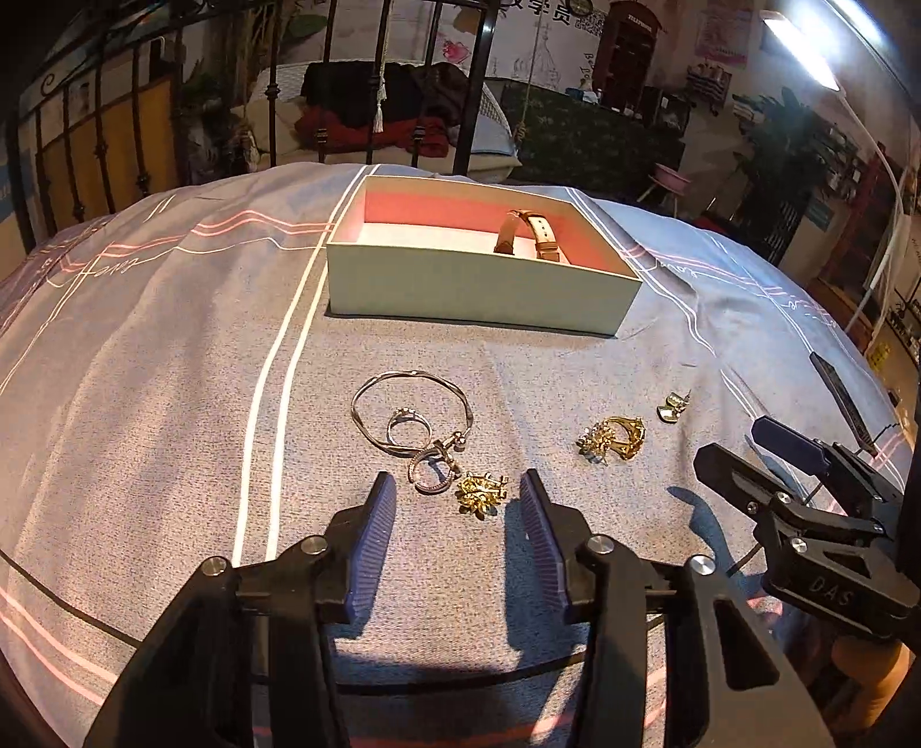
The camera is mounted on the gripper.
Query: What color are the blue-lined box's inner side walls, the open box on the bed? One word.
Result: Pink
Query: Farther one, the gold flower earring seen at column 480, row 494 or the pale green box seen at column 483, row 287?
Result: I think the pale green box.
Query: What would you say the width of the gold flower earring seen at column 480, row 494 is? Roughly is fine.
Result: 20mm or so.
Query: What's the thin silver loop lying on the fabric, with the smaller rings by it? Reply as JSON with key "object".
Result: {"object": "bracelet"}
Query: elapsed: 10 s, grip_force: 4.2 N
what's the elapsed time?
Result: 10 s
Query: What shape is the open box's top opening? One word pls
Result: Rectangular
